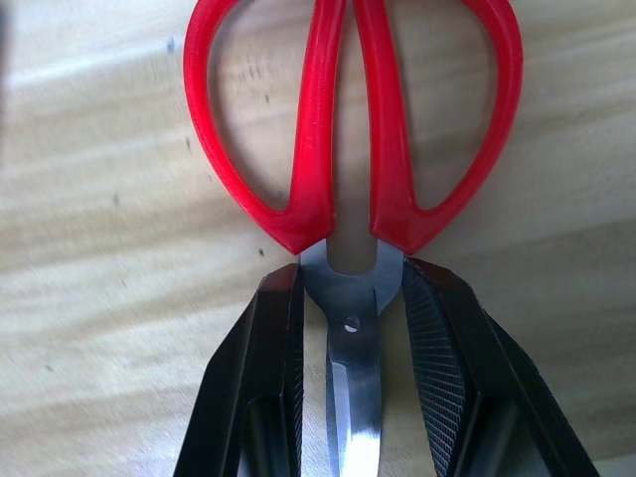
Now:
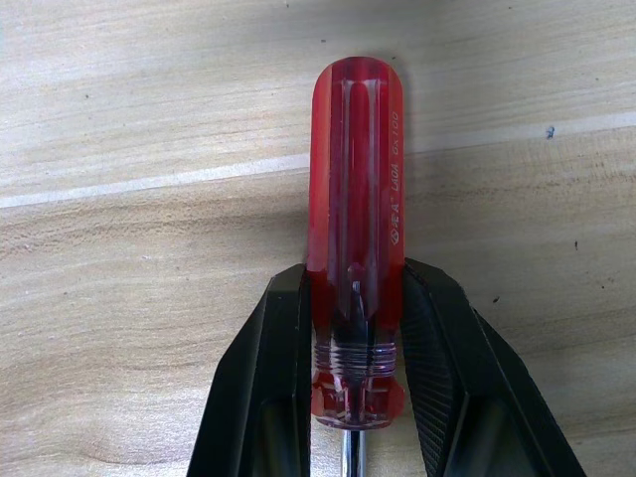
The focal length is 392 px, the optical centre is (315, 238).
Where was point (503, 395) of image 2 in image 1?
on the gripper
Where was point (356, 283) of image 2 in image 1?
moved
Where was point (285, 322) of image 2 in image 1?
on the gripper
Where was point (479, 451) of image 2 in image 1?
on the gripper
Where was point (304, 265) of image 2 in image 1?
on the gripper
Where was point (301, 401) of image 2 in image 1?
on the gripper
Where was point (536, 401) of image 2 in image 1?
on the gripper
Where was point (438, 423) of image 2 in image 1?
on the gripper
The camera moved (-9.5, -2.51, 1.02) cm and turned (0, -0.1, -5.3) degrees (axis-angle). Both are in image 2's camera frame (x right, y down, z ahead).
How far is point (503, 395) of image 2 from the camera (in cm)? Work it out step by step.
In image 1: it moves with the camera, so can't triangulate
Depth by eye ≈ 6.0 cm
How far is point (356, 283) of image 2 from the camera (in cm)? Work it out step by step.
In image 1: it moved, so can't triangulate
Depth by eye ≈ 8.7 cm
